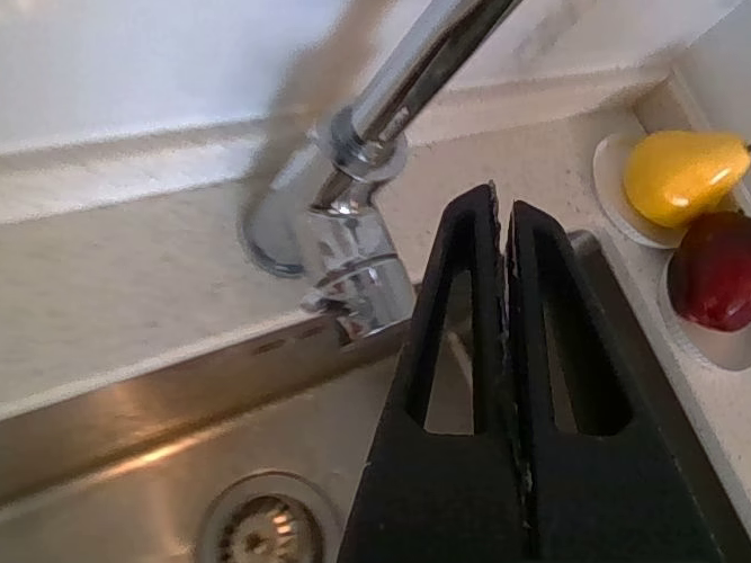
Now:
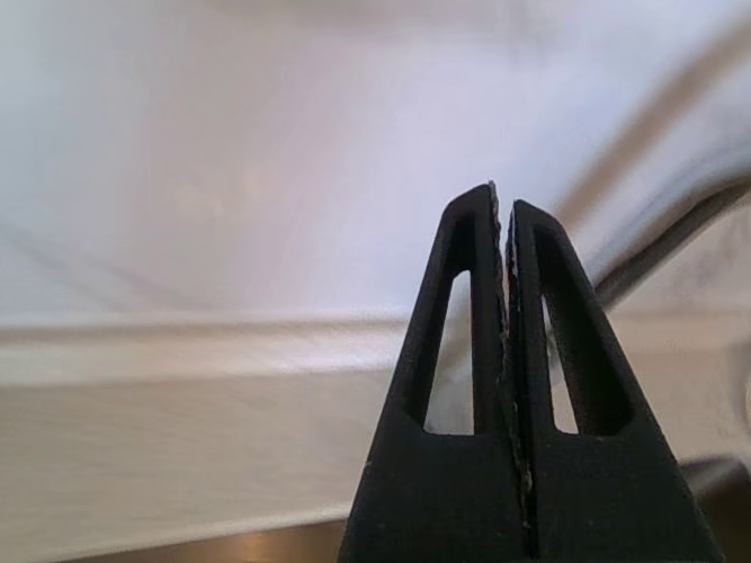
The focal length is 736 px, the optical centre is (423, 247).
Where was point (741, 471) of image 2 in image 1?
[593, 243]
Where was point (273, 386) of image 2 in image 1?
[55, 230]
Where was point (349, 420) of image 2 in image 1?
[160, 255]
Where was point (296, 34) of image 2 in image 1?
out of view
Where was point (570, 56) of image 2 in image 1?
out of view
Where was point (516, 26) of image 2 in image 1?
out of view
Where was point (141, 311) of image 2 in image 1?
out of view
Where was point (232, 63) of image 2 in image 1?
out of view
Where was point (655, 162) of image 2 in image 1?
out of view
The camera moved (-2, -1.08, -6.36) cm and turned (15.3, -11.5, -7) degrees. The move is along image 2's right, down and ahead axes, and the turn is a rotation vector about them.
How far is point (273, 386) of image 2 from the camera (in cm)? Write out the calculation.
Match in image 1: (55, 230)
Lens distortion: small
With the camera's turn undone = (55, 230) rotated by (-15.3, 11.5, 7) degrees = (212, 390)
Parallax in x = 212 - 273 = -61 px
Pixels from centre = 212 - 423 = -211 px
Depth = (focal length · move right - pixels from centre · move ahead) / parallax = (736 · (-2) - (-211) · (-6.36)) / (-61) = (-1472 - 1341.96) / (-61) = -2813.96 / (-61) = 46.1 cm
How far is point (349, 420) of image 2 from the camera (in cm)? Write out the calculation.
Match in image 1: (160, 255)
Lens distortion: small
With the camera's turn undone = (160, 255) rotated by (-15.3, 11.5, 7) degrees = (301, 428)
Parallax in x = 301 - 349 = -48 px
Pixels from centre = 301 - 423 = -122 px
Depth = (focal length · move right - pixels from centre · move ahead) / parallax = (736 · (-2) - (-122) · (-6.36)) / (-48) = (-1472 - 775.92) / (-48) = -2247.92 / (-48) = 46.8 cm
